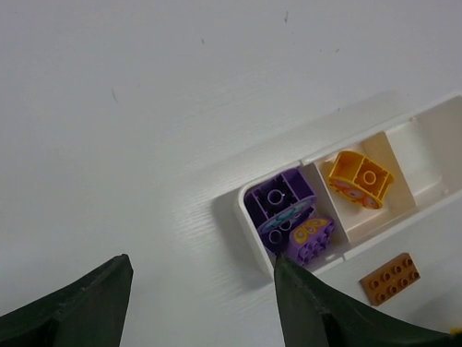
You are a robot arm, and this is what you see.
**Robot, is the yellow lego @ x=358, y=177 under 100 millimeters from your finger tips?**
no

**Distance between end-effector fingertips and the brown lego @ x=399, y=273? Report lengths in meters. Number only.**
0.318

